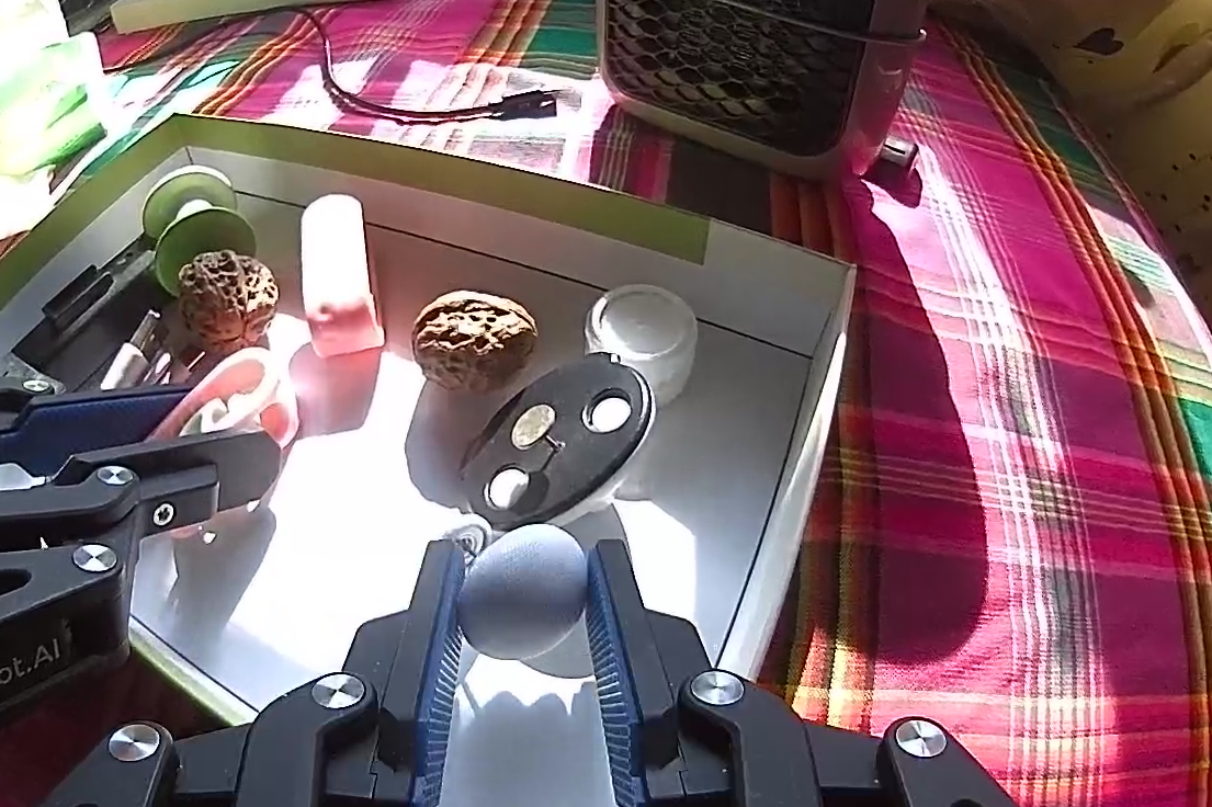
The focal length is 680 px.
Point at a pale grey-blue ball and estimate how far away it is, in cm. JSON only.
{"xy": [523, 605], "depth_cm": 10.6}
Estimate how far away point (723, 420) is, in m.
0.162
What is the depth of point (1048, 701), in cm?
11.0
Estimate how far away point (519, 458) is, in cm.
14.4
